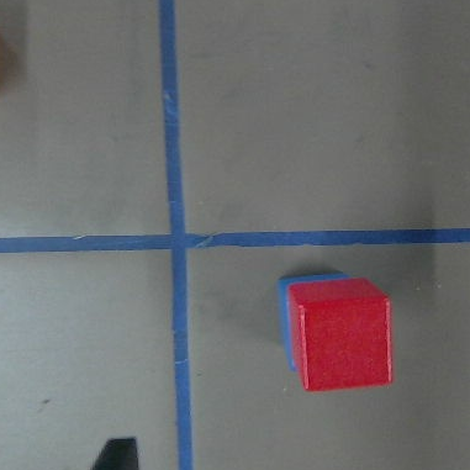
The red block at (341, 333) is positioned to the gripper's right.
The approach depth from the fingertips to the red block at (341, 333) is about 14.1 cm.
